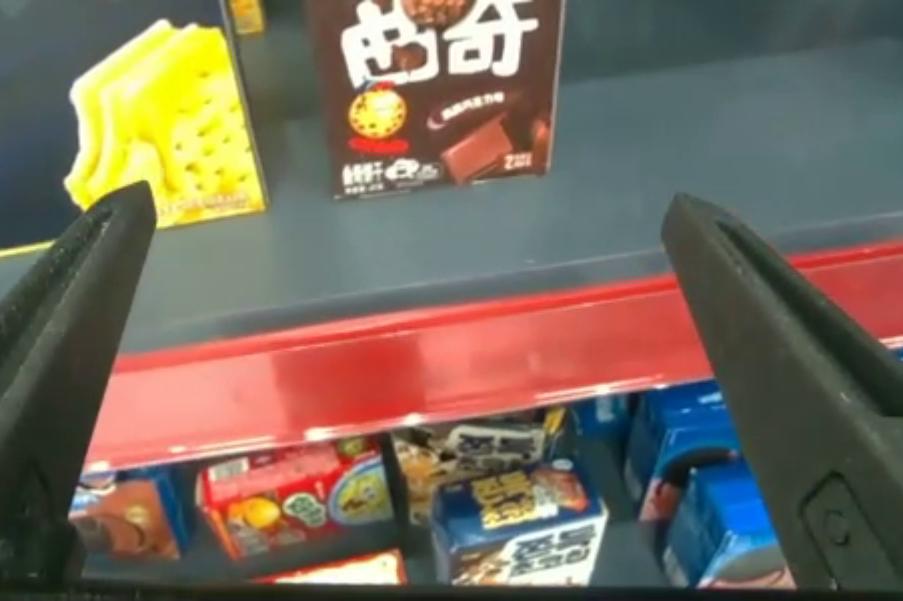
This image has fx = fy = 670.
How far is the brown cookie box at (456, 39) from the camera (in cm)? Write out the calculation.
True span ≈ 9.1 cm
Edges: (313, 39), (561, 39)
Span in the image = 561 − 313 = 248 px
Depth = focal length × true span ÷ span in the image = 670 × 9.1 ÷ 248 = 24.6 cm
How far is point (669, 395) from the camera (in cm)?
53.0
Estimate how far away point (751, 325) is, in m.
0.097
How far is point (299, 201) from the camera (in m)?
0.284
